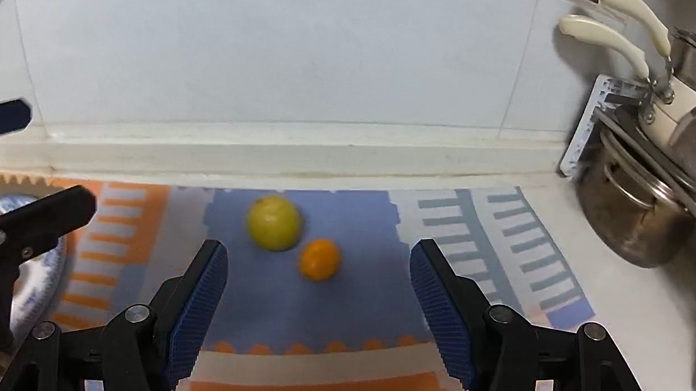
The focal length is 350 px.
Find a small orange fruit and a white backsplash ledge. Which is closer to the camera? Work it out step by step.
Small orange fruit: pixel (320, 258), depth ~ 27.2 cm
White backsplash ledge: pixel (286, 153), depth ~ 38.0 cm
Compare the depths: 27.2 < 38.0
Closer to the camera: small orange fruit
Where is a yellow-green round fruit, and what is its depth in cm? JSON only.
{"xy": [275, 222], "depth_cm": 28.4}
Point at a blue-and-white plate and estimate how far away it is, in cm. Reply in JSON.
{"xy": [52, 258], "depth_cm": 24.4}
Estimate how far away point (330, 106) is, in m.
0.37
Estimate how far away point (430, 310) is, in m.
0.09
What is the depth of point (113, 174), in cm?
36.6
